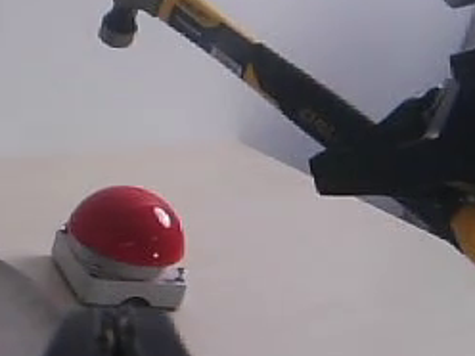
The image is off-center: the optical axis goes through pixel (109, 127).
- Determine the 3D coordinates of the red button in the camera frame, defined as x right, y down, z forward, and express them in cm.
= (1.0, 7.0, 69.1)
